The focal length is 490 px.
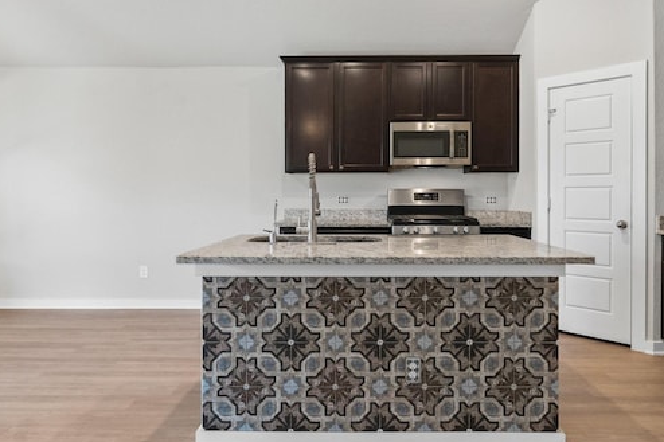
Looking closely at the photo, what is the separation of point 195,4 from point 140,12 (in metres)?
0.53

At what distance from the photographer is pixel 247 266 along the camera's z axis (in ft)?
7.15

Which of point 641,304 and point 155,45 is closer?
point 641,304

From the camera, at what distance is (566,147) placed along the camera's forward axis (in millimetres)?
3919

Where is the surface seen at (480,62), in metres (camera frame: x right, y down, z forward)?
(1.42, -1.52, 4.55)

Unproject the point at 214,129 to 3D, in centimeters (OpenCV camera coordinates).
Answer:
(-121, -95, 506)

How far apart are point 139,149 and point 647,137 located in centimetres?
461

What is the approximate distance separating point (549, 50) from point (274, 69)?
8.58ft

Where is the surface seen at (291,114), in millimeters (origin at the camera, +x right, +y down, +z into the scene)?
(-390, -1020, 4653)

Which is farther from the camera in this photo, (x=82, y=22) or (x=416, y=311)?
(x=82, y=22)

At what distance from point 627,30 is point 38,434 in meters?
4.52

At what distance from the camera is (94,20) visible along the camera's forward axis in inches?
175

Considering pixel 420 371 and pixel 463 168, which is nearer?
pixel 420 371

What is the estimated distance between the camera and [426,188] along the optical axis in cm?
496

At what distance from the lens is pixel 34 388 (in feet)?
9.98

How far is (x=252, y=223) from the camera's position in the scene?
16.7 feet

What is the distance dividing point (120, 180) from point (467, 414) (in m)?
4.26

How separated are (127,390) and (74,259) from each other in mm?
2701

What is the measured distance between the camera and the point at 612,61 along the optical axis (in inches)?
142

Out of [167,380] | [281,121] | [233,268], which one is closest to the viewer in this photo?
[233,268]

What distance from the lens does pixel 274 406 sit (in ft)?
7.39

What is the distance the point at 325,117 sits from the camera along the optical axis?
4637 millimetres

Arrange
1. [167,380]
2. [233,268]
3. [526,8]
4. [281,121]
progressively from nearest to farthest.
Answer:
1. [233,268]
2. [167,380]
3. [526,8]
4. [281,121]
